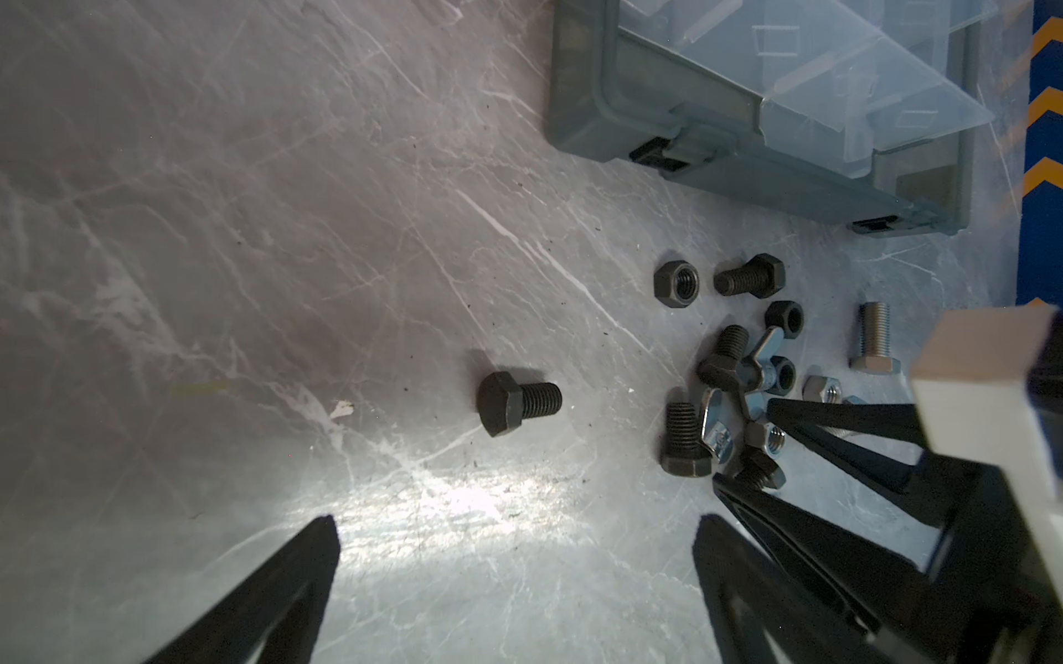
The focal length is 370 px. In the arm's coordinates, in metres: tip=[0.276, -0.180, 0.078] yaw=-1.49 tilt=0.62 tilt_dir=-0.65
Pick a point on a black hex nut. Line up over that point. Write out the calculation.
Black hex nut: pixel (677, 282)
Going straight down, the gripper lands at: (445, 455)
Error right in the picture ≈ 0.124 m
Error up in the picture ≈ 0.071 m
Picture right, in the arm's axes = (cos(yaw), sin(yaw)) = (cos(-1.49), sin(-1.49)) = (0.081, -0.997)
Picture up, in the arm's axes = (-sin(yaw), cos(yaw)) = (0.997, 0.081)
Move = error right · picture right + error up · picture up = 0.124 · (0.081, -0.997) + 0.071 · (0.997, 0.081) = (0.081, -0.118) m
Target = tip + move = (0.276, -0.180) + (0.081, -0.118) = (0.357, -0.298) m
Length of the move = √(0.081² + (-0.118)²) = 0.143 m
Lined up before moving (within 0.02 m)? 0.143 ≥ 0.02, so no
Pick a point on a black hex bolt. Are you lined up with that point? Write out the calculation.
Black hex bolt: pixel (507, 402)
Going straight down, the gripper lands at: (445, 455)
Error right in the picture ≈ 0.017 m
Error up in the picture ≈ 0.024 m
Picture right, in the arm's axes = (cos(yaw), sin(yaw)) = (cos(-1.49), sin(-1.49)) = (0.081, -0.997)
Picture up, in the arm's axes = (-sin(yaw), cos(yaw)) = (0.997, 0.081)
Move = error right · picture right + error up · picture up = 0.017 · (0.081, -0.997) + 0.024 · (0.997, 0.081) = (0.025, -0.015) m
Target = tip + move = (0.276, -0.180) + (0.025, -0.015) = (0.301, -0.195) m
Length of the move = √(0.025² + (-0.015)²) = 0.029 m
Lined up (within 0.02 m)? 0.029 ≥ 0.02, so no
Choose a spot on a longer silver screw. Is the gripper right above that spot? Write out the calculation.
Longer silver screw: pixel (872, 363)
Going straight down, the gripper lands at: (445, 455)
Error right in the picture ≈ 0.308 m
Error up in the picture ≈ 0.021 m
Picture right, in the arm's axes = (cos(yaw), sin(yaw)) = (cos(-1.49), sin(-1.49)) = (0.081, -0.997)
Picture up, in the arm's axes = (-sin(yaw), cos(yaw)) = (0.997, 0.081)
Move = error right · picture right + error up · picture up = 0.308 · (0.081, -0.997) + 0.021 · (0.997, 0.081) = (0.046, -0.305) m
Target = tip + move = (0.276, -0.180) + (0.046, -0.305) = (0.322, -0.485) m
Length of the move = √(0.046² + (-0.305)²) = 0.308 m
Lined up (within 0.02 m)? 0.308 ≥ 0.02, so no
